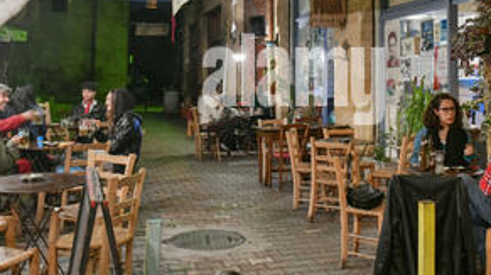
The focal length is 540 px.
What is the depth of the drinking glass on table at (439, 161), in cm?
538.1
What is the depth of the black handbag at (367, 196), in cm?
498.0
